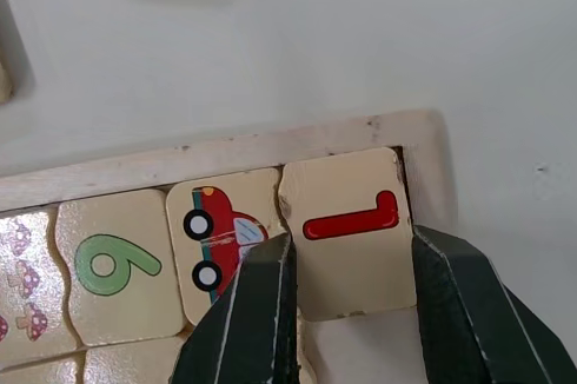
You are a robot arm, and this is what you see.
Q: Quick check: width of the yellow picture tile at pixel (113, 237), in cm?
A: I'd put it at 2.6 centimetres.
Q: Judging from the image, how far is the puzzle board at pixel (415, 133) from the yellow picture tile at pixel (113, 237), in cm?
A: 7.4 centimetres
